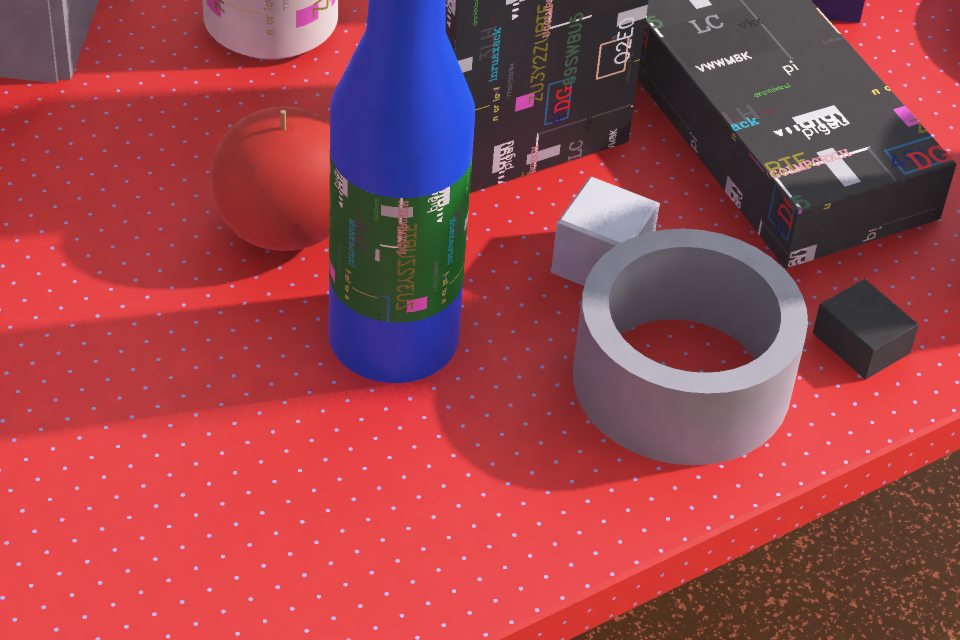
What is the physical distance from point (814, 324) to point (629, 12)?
0.17m

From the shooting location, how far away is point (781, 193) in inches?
40.33

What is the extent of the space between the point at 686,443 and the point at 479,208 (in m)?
0.18

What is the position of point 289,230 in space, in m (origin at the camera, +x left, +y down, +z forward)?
(0.087, -0.041, 0.998)

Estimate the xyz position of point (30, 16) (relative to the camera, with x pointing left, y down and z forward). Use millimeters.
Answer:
(222, -150, 1075)

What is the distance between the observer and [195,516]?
922 mm

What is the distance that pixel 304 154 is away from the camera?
99.1 centimetres

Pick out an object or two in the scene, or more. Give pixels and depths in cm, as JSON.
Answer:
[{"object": "box", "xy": [792, 123], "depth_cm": 105.7}]

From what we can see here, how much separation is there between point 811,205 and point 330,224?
9.20 inches

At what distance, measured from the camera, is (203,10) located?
1.13 meters

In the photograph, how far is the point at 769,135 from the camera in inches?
41.35

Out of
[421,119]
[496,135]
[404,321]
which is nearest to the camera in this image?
[421,119]

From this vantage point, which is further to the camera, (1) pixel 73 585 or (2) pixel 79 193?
(2) pixel 79 193

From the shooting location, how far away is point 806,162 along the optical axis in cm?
103.8

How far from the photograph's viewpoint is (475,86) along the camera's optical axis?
101.5cm

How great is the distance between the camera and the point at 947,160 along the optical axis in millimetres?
1045

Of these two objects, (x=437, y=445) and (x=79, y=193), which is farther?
(x=79, y=193)

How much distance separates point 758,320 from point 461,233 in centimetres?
14.9
